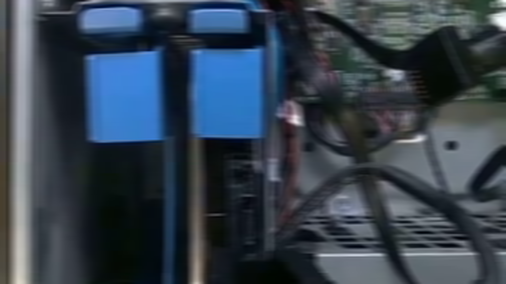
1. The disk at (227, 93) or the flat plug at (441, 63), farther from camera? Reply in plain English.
The disk is the farther one.
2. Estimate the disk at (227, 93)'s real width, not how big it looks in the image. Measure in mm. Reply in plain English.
Best guess: 20 millimeters.
